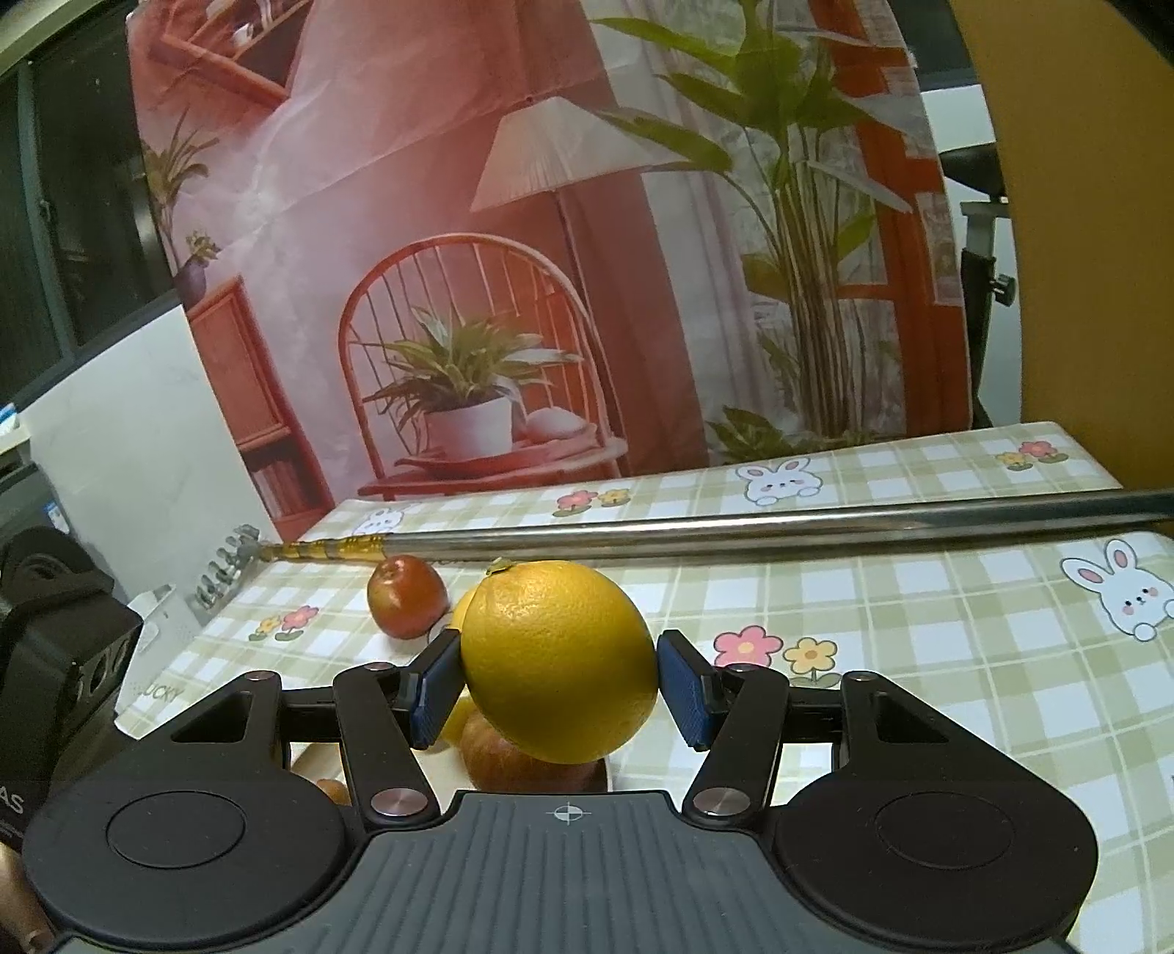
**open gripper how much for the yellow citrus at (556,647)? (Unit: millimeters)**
43

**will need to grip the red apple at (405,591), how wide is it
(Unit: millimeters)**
61

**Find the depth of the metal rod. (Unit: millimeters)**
464

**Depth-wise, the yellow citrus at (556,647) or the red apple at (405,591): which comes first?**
yellow citrus

